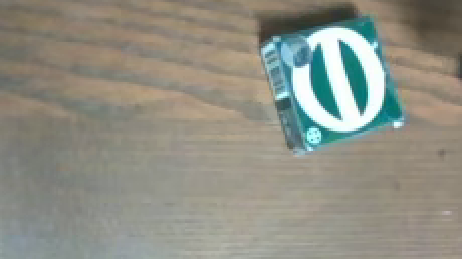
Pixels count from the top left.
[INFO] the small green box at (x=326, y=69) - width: 6.3 cm.
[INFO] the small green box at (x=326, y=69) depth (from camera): 34.8 cm.
